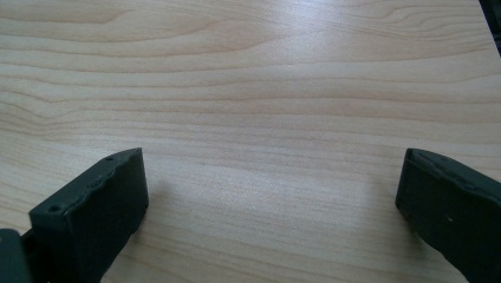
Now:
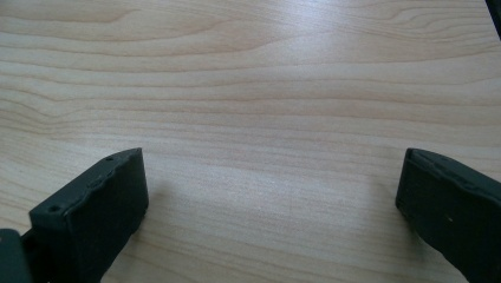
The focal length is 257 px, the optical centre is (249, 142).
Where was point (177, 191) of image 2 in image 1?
[172, 191]
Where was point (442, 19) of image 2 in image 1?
[436, 17]
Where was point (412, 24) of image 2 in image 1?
[406, 22]
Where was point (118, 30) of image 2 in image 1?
[113, 30]
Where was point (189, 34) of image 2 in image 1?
[184, 34]
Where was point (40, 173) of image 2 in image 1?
[34, 175]
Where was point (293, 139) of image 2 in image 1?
[288, 138]
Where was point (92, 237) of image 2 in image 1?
on the gripper
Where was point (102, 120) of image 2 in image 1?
[96, 121]
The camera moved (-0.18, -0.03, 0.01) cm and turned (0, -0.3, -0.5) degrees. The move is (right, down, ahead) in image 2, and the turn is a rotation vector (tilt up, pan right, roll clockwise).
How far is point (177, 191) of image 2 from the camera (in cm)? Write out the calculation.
Same point in image 1: (172, 191)
Lens distortion: small
Without the rotation = (172, 191) rotated by (0, 0.3, 0.5) degrees = (173, 190)
Parallax in x = 173 − 177 = -4 px, too small to triangulate
Depth ≈ 9.8 cm
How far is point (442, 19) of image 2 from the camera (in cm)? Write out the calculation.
Same point in image 1: (436, 17)
Lens distortion: small
Without the rotation = (436, 17) rotated by (0, 0.3, 0.5) degrees = (439, 18)
Parallax in x = 439 − 442 = -3 px, too small to triangulate
Depth ≈ 14.3 cm
